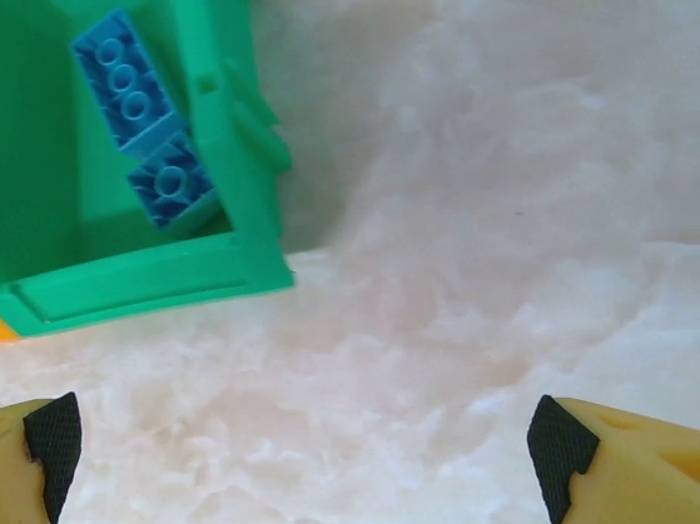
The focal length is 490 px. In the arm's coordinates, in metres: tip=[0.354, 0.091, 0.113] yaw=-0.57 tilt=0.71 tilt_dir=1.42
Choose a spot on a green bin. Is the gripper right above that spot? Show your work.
Green bin: pixel (138, 289)
Spot straight below the gripper: (389, 376)
Error right in the image ≈ -0.086 m
Error up in the image ≈ 0.034 m
Image right, in the arm's axes = (cos(yaw), sin(yaw)) = (cos(-0.57), sin(-0.57)) = (0.842, -0.540)
Image up, in the arm's axes = (-sin(yaw), cos(yaw)) = (0.540, 0.842)
Move = error right × image right + error up × image up = -0.086 × (0.842, -0.540) + 0.034 × (0.540, 0.842) = (-0.054, 0.075) m
Target = tip + move = (0.354, 0.091) + (-0.054, 0.075) = (0.300, 0.166) m
Distance to move = √((-0.054)² + 0.075²) = 0.092 m
Lined up (within 0.02 m)? 0.092 ≥ 0.02, so no
